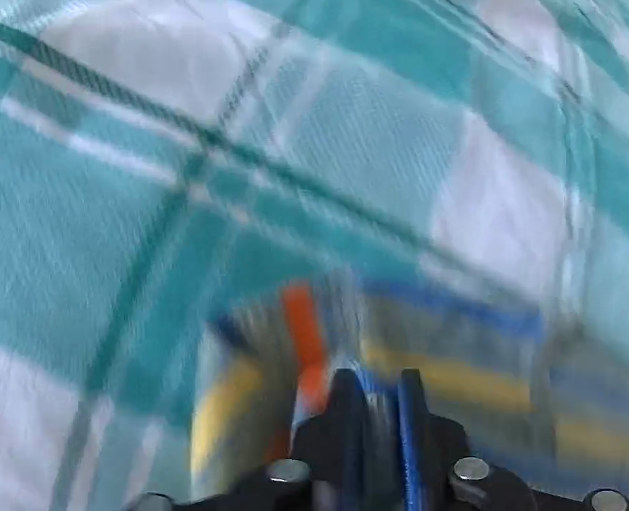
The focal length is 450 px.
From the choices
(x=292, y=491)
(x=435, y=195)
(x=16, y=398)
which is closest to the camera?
(x=292, y=491)

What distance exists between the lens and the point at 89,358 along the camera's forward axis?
4.59 inches

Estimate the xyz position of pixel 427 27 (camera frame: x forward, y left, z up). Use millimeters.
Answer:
(207, -56, 121)

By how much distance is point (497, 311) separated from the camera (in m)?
0.170

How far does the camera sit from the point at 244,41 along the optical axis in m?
0.159

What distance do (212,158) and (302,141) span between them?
34mm

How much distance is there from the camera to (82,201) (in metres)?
0.126

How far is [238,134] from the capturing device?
15.1 centimetres

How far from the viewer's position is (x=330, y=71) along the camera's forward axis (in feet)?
0.559

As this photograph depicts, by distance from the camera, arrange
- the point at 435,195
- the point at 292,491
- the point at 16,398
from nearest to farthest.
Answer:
the point at 292,491
the point at 16,398
the point at 435,195

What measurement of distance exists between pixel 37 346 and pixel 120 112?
0.261ft

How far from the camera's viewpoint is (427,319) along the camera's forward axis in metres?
0.159

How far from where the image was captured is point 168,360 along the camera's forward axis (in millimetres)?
125

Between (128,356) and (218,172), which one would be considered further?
(218,172)

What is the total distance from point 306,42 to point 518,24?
172mm

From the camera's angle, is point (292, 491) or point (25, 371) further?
point (25, 371)

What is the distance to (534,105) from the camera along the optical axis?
22.3cm

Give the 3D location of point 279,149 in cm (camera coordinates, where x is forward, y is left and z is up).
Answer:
(15.5, 1.3, 3.8)

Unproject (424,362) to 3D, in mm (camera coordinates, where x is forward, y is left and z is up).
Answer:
(156, -40, -39)

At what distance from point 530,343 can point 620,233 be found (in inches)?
4.63

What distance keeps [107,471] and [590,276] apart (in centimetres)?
23.3

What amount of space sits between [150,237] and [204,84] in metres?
0.060
